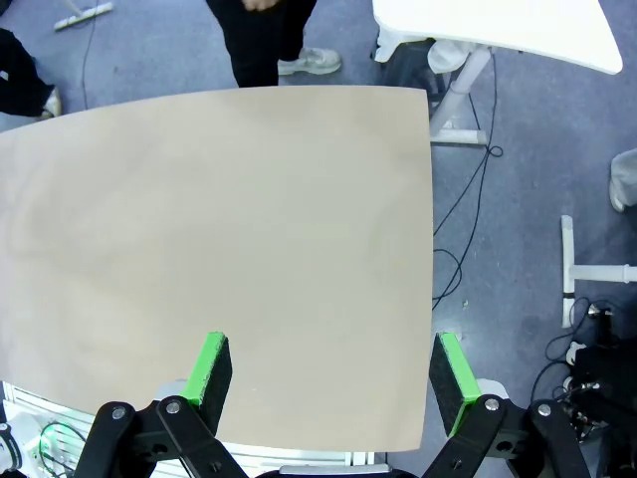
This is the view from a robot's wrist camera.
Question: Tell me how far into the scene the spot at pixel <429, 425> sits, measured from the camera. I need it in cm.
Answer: 136.7

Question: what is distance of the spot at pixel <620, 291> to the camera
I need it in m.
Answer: 1.331

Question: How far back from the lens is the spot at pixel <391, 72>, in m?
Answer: 1.179

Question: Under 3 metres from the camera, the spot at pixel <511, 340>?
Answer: yes

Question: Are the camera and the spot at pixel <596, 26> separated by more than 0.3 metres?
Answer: yes

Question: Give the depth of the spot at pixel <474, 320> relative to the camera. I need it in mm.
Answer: 1384

